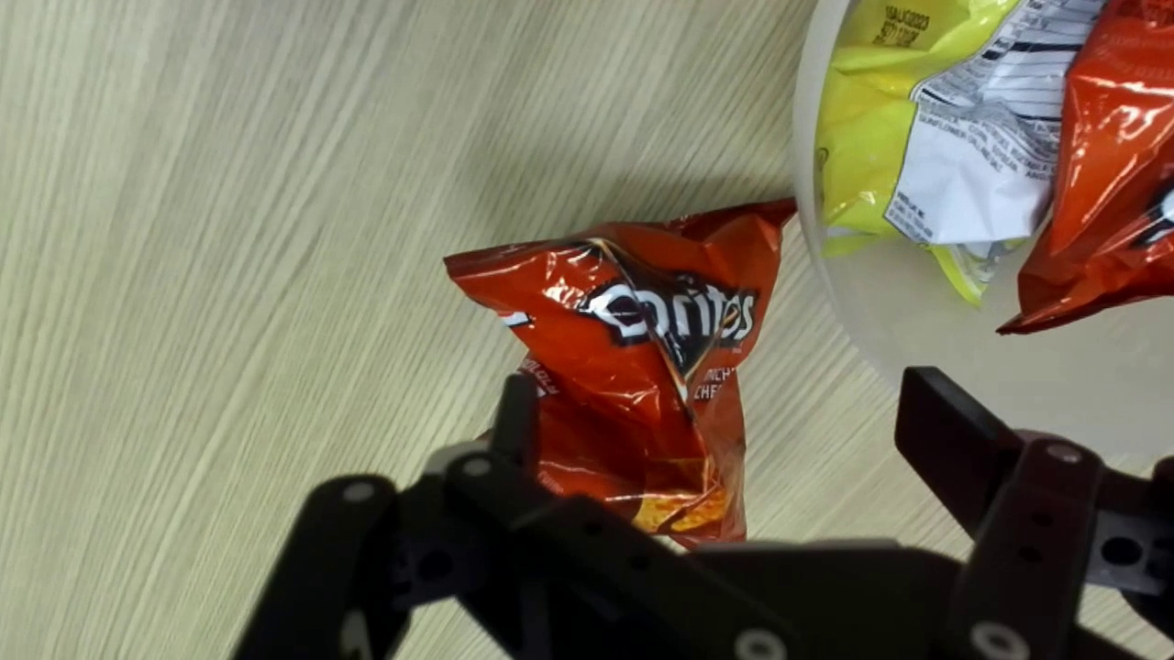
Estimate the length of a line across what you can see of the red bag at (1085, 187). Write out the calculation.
True span ~ 7.3 cm
Edges: (1085, 44), (1085, 317)
Apparent span = 317 - 44 = 273 px
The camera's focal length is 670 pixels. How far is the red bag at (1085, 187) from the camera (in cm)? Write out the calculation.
Distance = focal length * true span / apparent span = 670 * 7.3 / 273 = 17.9 cm
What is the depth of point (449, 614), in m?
0.368
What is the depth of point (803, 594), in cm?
8.9
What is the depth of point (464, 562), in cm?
11.7
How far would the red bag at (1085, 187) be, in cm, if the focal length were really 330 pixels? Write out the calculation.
Distance = focal length * true span / apparent span = 330 * 7.3 / 273 = 8.8 cm
